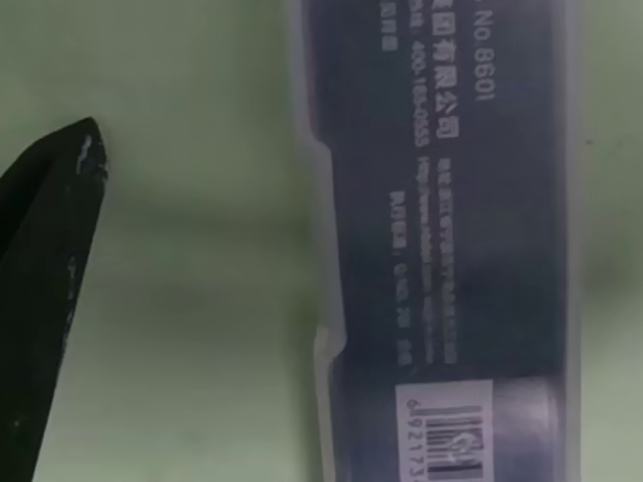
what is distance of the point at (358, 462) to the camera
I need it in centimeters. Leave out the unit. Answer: 12.7
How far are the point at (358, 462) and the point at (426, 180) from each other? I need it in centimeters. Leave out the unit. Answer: 4.1
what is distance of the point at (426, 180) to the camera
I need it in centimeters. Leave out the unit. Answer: 11.2
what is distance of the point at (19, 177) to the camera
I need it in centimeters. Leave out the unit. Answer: 10.6
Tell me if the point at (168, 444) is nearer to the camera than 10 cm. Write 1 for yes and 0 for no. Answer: 0
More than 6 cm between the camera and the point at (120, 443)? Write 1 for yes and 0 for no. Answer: 1
